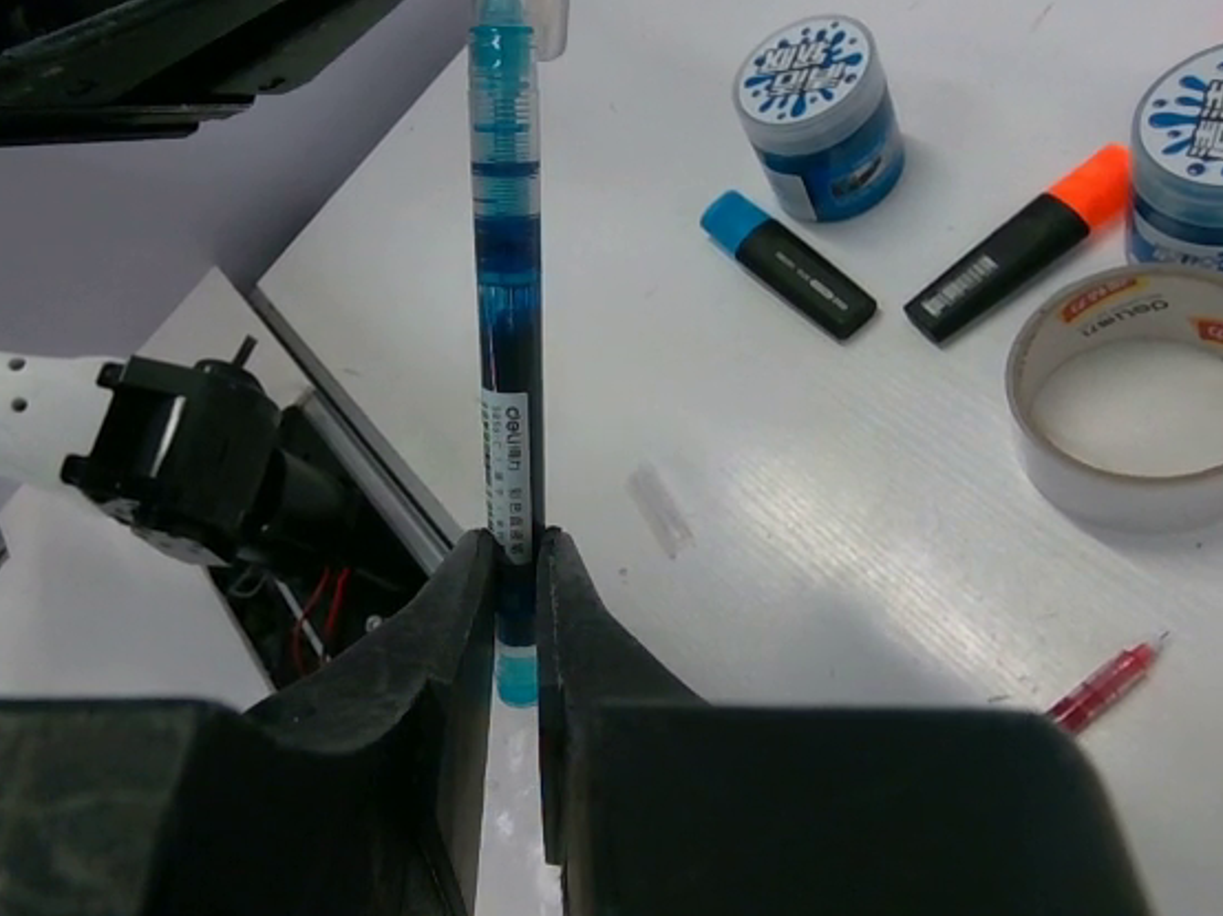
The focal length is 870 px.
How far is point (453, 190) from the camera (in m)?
0.58
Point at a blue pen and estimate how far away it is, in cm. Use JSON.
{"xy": [506, 318], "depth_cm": 12.8}
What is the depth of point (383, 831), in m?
0.05
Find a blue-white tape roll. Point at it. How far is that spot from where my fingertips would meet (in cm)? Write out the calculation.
Where the fingertips would meet: pixel (517, 555), depth ≈ 14.9 cm
Blue-white tape roll: pixel (824, 87), depth ≈ 37.1 cm
Forward = object depth − fingertip depth = 37.1 − 14.9 = 22.2 cm
Right of the fingertips ≈ 12.3 cm
Down from the fingertips ≈ -17.3 cm
Distance = √(forward² + right² + down²) = √(22.2² + 12.3² + (-17.3)²) = 30.7 cm
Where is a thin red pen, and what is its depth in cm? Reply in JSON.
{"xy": [1107, 687], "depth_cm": 28.7}
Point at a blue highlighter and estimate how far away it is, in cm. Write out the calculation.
Location: (791, 265)
Opposite edges: (768, 289), (804, 244)
Apparent size = √((804 − 768)² + (289 − 244)²) = 58 px
Real size ≈ 2.6 cm
Distance from the camera = focal length × real size ÷ apparent size = 870 × 2.6 ÷ 58 = 39.0 cm
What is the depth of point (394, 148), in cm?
63.9
